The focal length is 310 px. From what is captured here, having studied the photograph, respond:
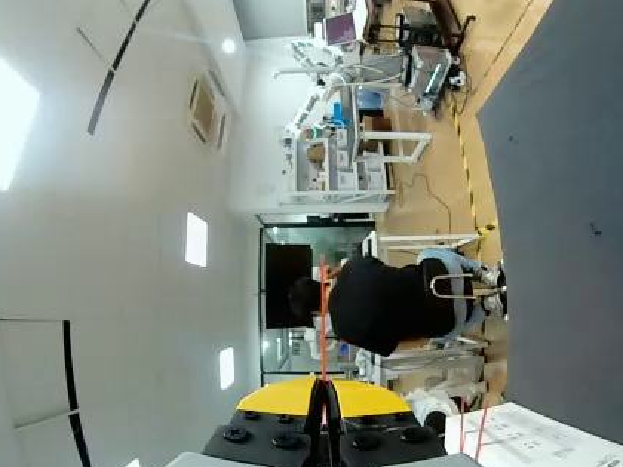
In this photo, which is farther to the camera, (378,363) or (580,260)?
(378,363)

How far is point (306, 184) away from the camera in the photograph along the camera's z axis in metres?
4.693

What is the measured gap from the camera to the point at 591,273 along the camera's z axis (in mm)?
221

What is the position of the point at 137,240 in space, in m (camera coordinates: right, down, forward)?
(-1.507, 0.053, 2.406)

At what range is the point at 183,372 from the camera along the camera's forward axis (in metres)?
3.033

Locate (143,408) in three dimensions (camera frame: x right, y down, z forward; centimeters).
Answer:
(-150.4, 151.5, 214.5)

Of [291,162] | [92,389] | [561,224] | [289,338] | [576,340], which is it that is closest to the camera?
[576,340]

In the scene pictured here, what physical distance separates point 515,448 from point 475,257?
1.970 metres

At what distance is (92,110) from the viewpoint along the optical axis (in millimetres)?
1683

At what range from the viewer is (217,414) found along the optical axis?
12.529 ft

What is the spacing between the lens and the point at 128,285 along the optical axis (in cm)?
223.2

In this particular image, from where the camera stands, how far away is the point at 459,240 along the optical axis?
196.7 cm

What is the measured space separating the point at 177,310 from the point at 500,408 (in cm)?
330.5

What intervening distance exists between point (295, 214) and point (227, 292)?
1.687 metres

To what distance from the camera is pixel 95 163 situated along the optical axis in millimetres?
1801

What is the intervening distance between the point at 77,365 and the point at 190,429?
206.0 cm

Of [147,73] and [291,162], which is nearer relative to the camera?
[147,73]

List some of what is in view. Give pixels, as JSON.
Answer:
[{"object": "red tape", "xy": [324, 350]}]
